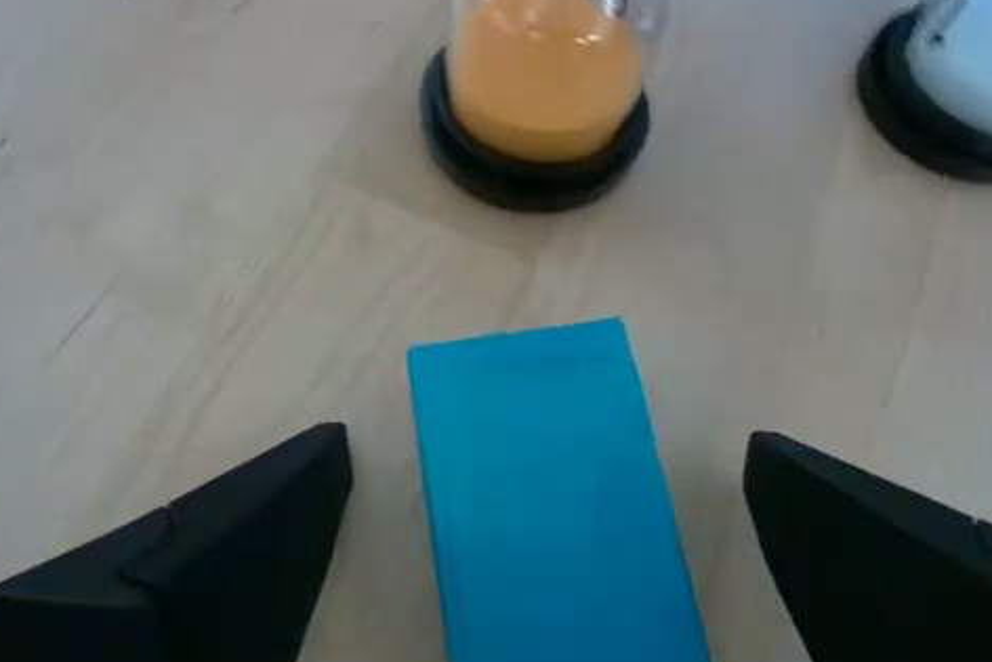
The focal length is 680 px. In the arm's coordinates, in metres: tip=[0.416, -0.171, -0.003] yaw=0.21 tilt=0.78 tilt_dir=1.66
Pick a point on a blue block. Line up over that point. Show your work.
Blue block: pixel (568, 608)
Spot straight below the gripper: (541, 457)
Offset right in the image ≈ -0.001 m
Offset up in the image ≈ -0.023 m
Image right, in the arm's axes = (cos(yaw), sin(yaw)) = (cos(0.21), sin(0.21)) = (0.978, 0.208)
Image up, in the arm's axes = (-sin(yaw), cos(yaw)) = (-0.208, 0.978)
Move = offset right * image right + offset up * image up = -0.001 * (0.978, 0.208) + (-0.023) * (-0.208, 0.978) = (0.004, -0.023) m
Goal = tip + move = (0.416, -0.171) + (0.004, -0.023) = (0.420, -0.194) m
Length of the move = sqrt(0.004^2 + (-0.023)^2) = 0.023 m
Lined up already (within 0.02 m)? 0.023 >= 0.02, so no
